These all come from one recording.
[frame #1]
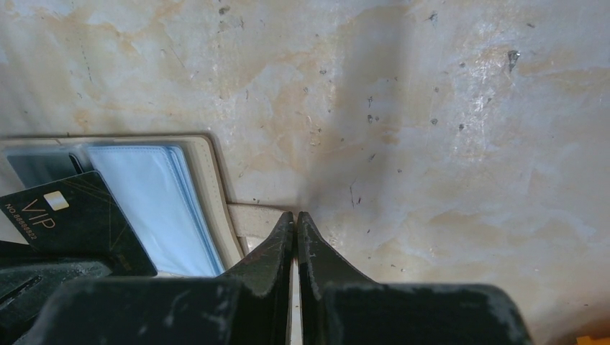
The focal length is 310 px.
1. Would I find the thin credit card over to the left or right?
left
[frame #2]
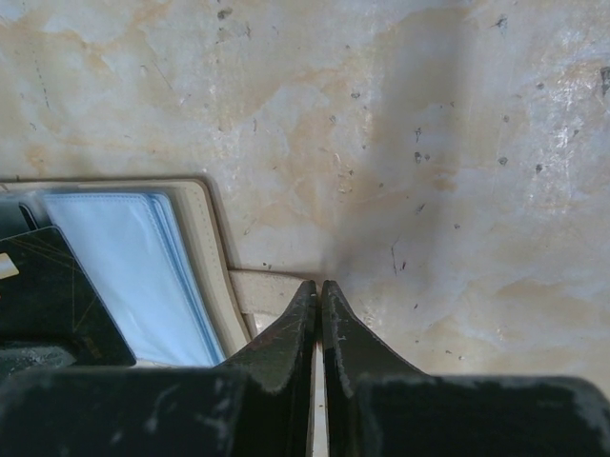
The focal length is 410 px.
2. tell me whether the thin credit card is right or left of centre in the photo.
left
